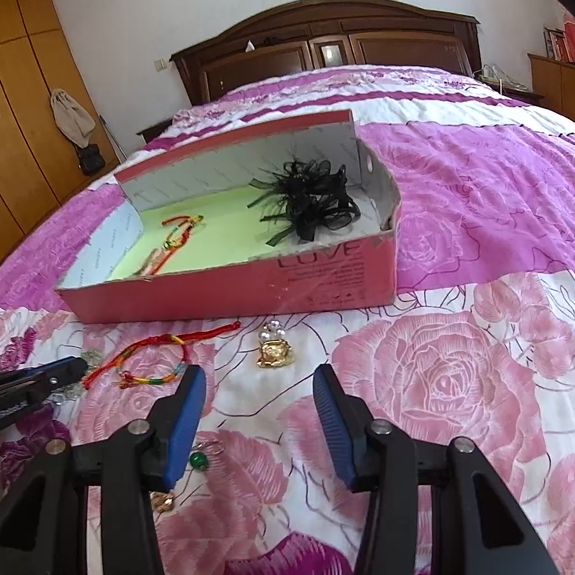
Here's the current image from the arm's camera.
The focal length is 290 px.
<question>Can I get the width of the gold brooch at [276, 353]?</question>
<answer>1.7 centimeters</answer>
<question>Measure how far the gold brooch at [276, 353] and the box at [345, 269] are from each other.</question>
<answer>5.9 centimeters</answer>
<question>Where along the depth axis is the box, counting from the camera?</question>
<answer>14.7 centimeters</answer>
